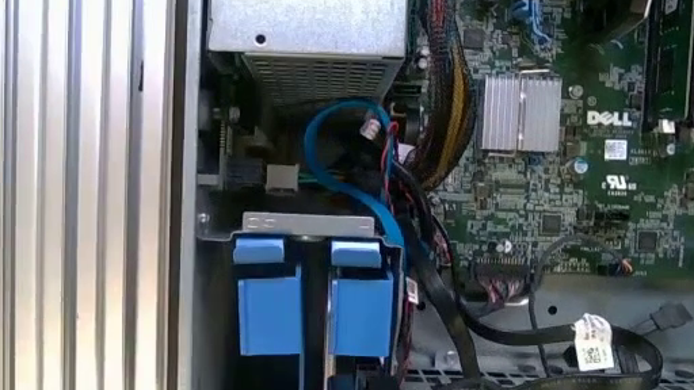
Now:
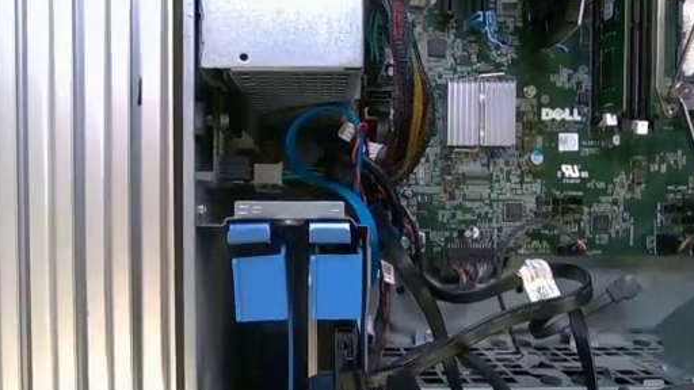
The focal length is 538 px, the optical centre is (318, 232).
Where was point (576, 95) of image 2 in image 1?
[627, 98]
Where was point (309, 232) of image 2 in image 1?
[331, 252]
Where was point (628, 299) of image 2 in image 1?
[675, 328]
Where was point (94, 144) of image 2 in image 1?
[89, 132]
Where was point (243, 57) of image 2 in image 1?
[259, 39]
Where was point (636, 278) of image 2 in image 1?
[685, 305]
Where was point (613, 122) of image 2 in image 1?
[670, 129]
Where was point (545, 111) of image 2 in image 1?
[591, 115]
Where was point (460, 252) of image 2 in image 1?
[489, 268]
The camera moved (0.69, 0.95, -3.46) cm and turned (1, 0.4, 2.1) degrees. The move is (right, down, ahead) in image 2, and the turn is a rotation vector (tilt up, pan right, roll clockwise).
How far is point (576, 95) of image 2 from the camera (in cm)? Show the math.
In image 1: (627, 98)
Lens distortion: small
Corrected for the turn = (627, 98) rotated by (-1, -0.4, -2.1) degrees = (616, 97)
Parallax in x = 616 - 576 = 40 px
Pixels from centre = 616 - 318 = 298 px
Depth = (focal length × move right - pixels from centre × move ahead) / parallax = (538 × 0.69 - 298 × (-3.46)) / 40 = (371.22 - (-1031.08)) / 40 = 1402.3 / 40 = 35.1 cm
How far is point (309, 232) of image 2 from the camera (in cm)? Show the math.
In image 1: (331, 252)
Lens distortion: small
Corrected for the turn = (331, 252) rotated by (-1, -0.4, -2.1) degrees = (328, 261)
Parallax in y = 261 - 232 = 29 px
Pixels from centre = 261 - 232 = 29 px
Depth = (focal length × move down - pixels from centre × move ahead) / parallax = (538 × 0.95 - 29 × (-3.46)) / 29 = (511.1 - (-100.34)) / 29 = 611.44 / 29 = 21.1 cm
